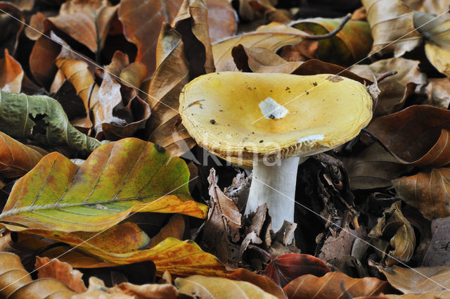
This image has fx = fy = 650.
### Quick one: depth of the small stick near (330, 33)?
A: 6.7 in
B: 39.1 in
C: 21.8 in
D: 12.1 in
D

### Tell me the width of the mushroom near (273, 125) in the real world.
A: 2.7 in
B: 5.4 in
A

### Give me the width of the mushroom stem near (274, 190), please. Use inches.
0.7 in

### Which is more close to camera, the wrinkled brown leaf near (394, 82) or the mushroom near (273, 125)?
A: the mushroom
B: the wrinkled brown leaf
A

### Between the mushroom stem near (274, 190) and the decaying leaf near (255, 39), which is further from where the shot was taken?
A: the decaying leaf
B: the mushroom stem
A

